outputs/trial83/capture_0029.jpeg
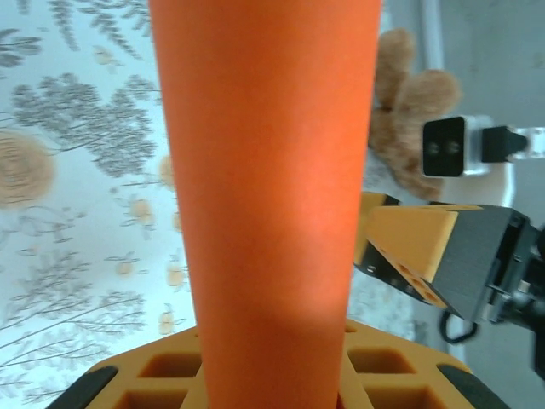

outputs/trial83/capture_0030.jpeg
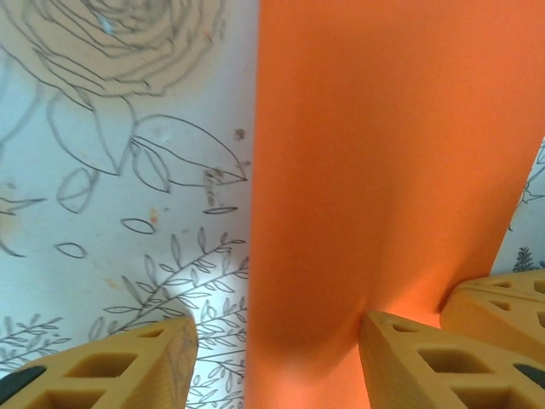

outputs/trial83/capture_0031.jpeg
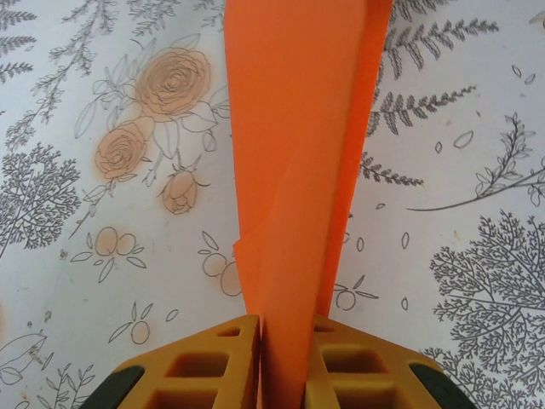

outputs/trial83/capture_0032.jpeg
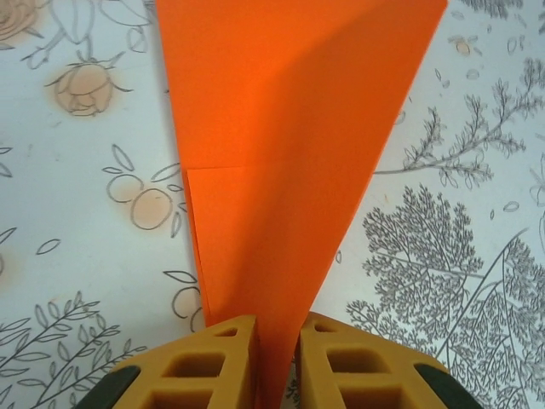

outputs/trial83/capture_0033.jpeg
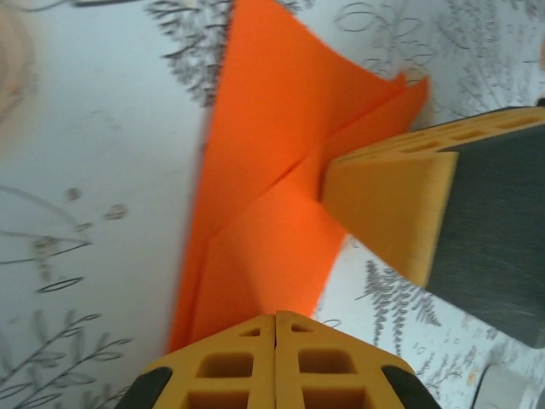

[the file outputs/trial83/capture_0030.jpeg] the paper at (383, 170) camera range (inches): 3
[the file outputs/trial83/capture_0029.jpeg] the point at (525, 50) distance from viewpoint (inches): 22
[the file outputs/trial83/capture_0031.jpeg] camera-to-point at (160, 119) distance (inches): 6
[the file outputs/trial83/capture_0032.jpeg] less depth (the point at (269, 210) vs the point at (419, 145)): point at (269, 210)
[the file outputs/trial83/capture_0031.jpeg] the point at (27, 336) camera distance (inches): 6
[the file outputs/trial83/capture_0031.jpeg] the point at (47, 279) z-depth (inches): 6
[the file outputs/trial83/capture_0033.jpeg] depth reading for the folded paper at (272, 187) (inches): 4
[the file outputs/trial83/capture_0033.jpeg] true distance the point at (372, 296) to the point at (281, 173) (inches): 3
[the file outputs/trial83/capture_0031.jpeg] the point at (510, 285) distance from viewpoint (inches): 4
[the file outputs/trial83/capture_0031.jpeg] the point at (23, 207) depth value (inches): 6
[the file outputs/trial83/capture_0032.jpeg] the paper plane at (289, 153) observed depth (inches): 4
